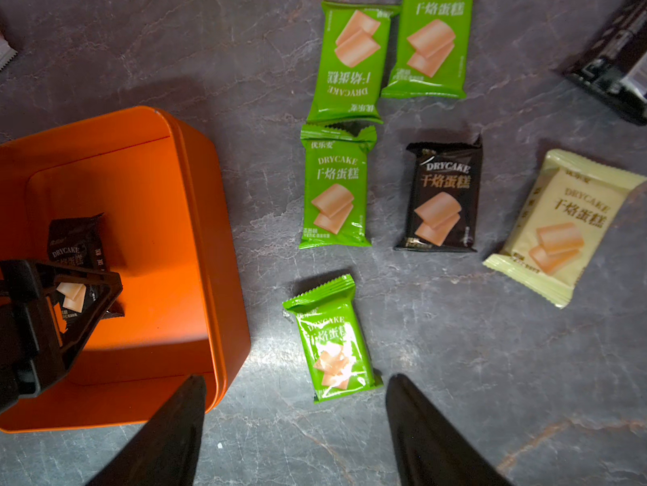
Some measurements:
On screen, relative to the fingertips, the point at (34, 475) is lower.
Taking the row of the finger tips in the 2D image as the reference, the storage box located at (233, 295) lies above it.
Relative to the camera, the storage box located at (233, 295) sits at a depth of 8 inches.
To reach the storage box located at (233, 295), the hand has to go left.
